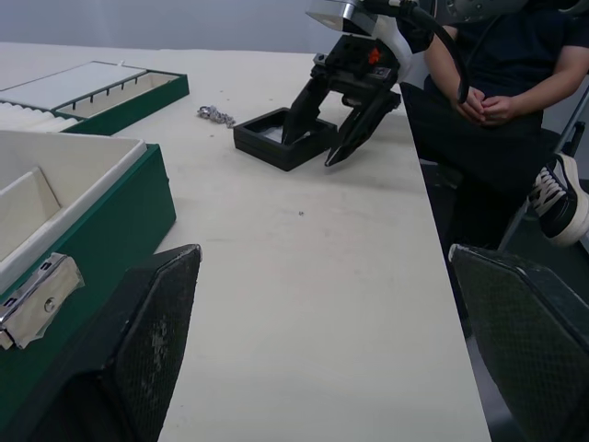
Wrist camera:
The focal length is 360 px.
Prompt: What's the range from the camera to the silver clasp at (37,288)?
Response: 13.2 cm

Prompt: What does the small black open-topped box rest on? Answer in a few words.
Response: A pale tabletop

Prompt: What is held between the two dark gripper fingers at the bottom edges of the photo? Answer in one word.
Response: Nothing

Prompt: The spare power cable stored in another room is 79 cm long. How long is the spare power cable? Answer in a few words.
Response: 79 cm

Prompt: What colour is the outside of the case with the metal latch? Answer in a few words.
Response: Dark green

